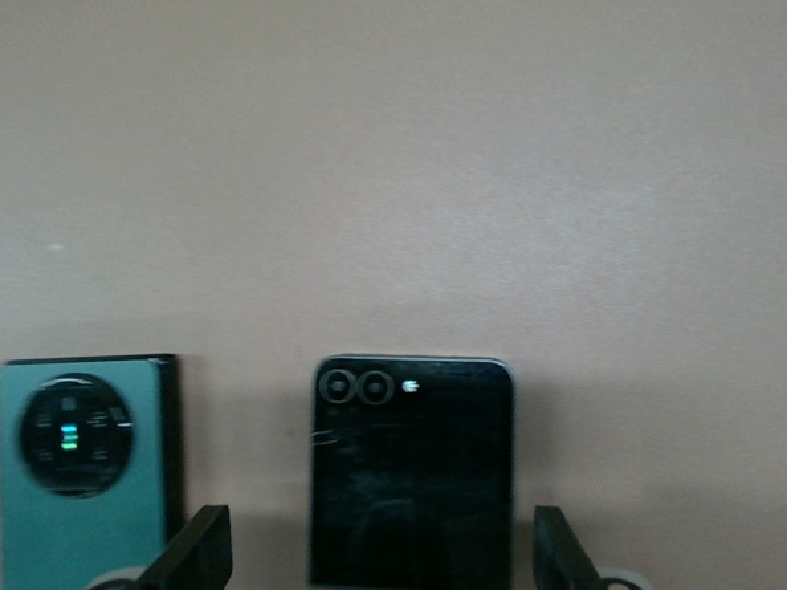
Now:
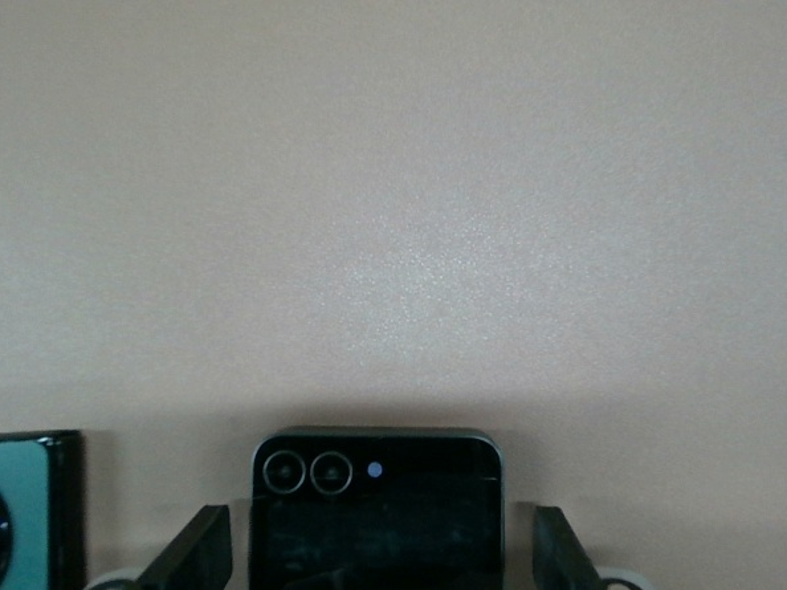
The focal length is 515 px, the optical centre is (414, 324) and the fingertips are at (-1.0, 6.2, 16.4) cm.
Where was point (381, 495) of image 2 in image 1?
[416, 408]
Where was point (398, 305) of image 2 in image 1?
[431, 254]
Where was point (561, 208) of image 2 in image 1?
[573, 169]
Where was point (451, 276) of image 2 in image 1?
[476, 229]
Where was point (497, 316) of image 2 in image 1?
[516, 263]
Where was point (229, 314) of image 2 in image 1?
[292, 262]
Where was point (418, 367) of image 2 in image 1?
[448, 306]
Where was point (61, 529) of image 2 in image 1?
[168, 433]
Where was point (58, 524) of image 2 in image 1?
[166, 428]
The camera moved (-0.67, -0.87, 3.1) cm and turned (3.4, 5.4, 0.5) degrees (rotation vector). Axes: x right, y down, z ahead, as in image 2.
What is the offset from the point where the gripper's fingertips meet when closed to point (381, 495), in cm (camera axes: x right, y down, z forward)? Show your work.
Same point in image 1: (416, 408)
Lens distortion: small
With the camera's turn undone = (416, 408) rotated by (-3.4, -5.4, -0.5) degrees = (368, 440)
Disparity in y = 440 - 495 = -55 px
Pixels from centre = 440 - 324 = 116 px
Depth = (focal length * move down - pixels from centre * move ahead) / disparity = (515 * (-0.87) - 116 * 3.1) / (-55) = (-448.05 - 359.6) / (-55) = -807.65 / (-55) = 14.7 cm
Right of the camera = (x - centre x) * depth / focal length = (381 - 414) * 14.7 / 515 = -0.9 cm
Down from the camera = (y - centre y) * depth / focal length = (495 - 324) * 14.7 / 515 = 4.9 cm
Offset = (right, down, depth) - fingertips = (-0.9, 4.9, 14.7) - (-1.0, 6.2, 16.4) = (0.1, -1.3, -1.7) cm
Between the fingers? maybe
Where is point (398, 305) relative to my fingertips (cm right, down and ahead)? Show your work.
Same point in image 1: (431, 254)
Lens distortion: small
With the camera's turn undone = (431, 254) rotated by (-3.4, -5.4, -0.5) degrees = (382, 285)
Disparity in y = 285 - 305 = -20 px
Pixels from centre = 285 - 324 = -39 px
Depth = (focal length * move down - pixels from centre * move ahead) / disparity = (515 * (-0.87) - (-39) * 3.1) / (-20) = (-448.05 - (-120.9)) / (-20) = -327.15 / (-20) = 16.4 cm
Right of the camera = (x - centre x) * depth / focal length = (398 - 414) * 16.4 / 515 = -0.5 cm
Down from the camera = (y - centre y) * depth / focal length = (305 - 324) * 16.4 / 515 = -0.6 cm
Offset = (right, down, depth) - fingertips = (-0.5, -0.6, 16.4) - (-1.0, 6.2, 16.4) = (0.5, -6.8, 0.0) cm
Between the fingers? no
